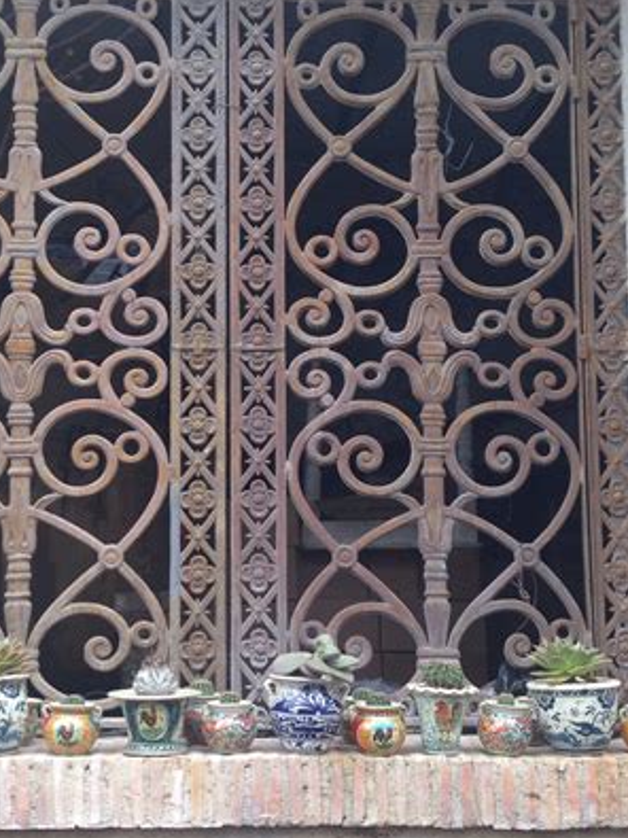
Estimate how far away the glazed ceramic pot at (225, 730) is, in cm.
340.2
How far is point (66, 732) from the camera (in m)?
3.41
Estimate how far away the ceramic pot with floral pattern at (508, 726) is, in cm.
342.8
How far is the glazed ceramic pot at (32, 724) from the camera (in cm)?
361.5
